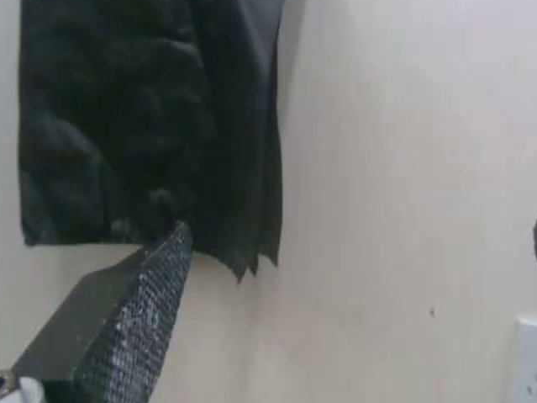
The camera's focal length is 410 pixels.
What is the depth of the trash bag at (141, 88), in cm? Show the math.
Actual size ≈ 25.2 cm
Edge pixels: (19, 78), (275, 99)
Apparent size = sqrt((275 - 19)^2 + (99 - 78)^2) = 257 px
Depth = focal length * actual size / apparent size = 410 * 25.2 / 257 = 40.2 cm
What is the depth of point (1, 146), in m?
0.49
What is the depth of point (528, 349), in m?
0.50
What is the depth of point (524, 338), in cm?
50.0
